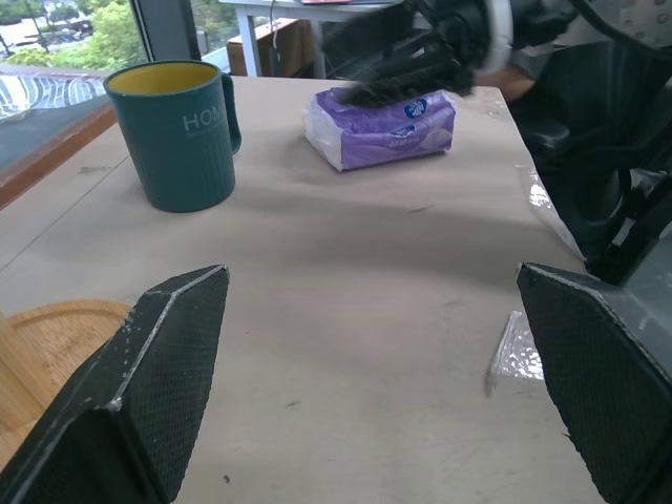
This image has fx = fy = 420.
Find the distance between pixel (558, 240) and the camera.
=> 28.5 centimetres
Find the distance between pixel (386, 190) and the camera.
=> 33.5 centimetres
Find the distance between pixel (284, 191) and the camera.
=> 34.1 centimetres
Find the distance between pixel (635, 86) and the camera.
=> 79.5 centimetres
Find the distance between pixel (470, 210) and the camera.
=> 31.0 centimetres
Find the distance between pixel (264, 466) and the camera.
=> 16.9 centimetres
